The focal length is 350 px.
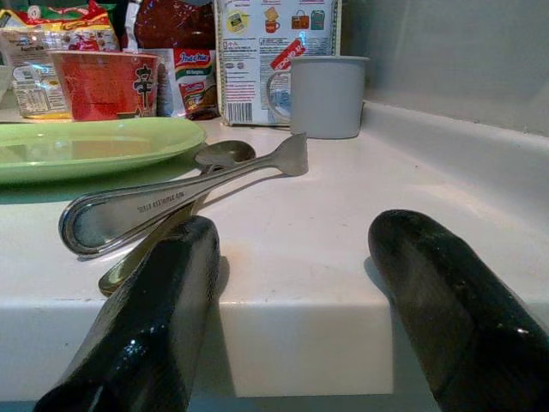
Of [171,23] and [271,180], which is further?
[171,23]

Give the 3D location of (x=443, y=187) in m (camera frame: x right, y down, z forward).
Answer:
(0.095, -0.009, 0.193)

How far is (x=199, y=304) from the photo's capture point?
3.32 inches

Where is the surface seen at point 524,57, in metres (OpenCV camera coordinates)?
(0.124, -0.073, 0.171)

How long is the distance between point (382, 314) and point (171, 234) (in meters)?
0.061

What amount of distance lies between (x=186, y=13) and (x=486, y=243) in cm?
47.3

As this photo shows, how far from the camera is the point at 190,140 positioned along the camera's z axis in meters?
0.248

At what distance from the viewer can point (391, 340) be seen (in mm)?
97

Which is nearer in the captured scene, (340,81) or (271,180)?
(271,180)

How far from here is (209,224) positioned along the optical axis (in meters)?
0.103

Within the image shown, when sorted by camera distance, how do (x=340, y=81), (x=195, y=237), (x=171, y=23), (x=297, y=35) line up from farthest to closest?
1. (x=171, y=23)
2. (x=297, y=35)
3. (x=340, y=81)
4. (x=195, y=237)

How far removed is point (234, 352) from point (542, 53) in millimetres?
188

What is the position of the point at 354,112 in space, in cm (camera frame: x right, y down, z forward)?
(8.4, -9.5, 36.3)

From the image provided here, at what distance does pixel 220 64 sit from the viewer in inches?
16.72

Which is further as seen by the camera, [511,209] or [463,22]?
[463,22]

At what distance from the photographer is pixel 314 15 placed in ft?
1.281

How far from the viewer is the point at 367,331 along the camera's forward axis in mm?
96

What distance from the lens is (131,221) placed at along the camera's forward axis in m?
0.130

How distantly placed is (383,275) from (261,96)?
0.365 meters

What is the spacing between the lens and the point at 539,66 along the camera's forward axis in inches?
6.41

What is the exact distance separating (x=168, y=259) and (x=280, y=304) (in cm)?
3.3

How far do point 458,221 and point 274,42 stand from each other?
0.332m

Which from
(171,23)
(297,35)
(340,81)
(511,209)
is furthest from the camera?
(171,23)
